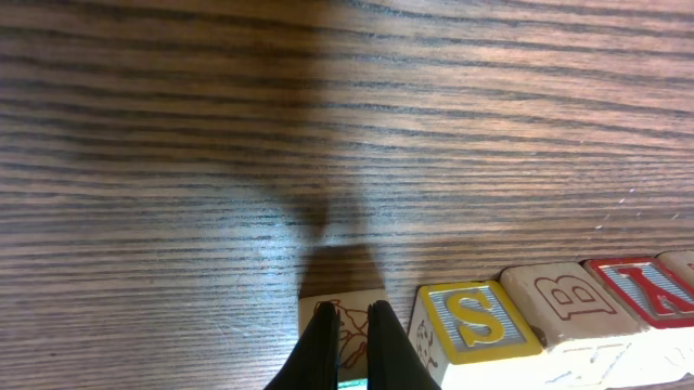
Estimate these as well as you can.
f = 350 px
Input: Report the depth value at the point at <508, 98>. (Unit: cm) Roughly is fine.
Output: ~9 cm
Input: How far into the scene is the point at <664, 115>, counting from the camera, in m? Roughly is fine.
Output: ~0.10 m
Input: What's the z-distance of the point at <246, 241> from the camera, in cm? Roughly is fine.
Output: ~10 cm
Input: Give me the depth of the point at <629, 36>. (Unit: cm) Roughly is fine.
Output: ~8 cm
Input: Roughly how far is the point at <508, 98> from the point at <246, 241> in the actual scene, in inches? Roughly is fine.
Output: ~3 in
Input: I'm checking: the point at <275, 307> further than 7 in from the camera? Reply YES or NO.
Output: NO
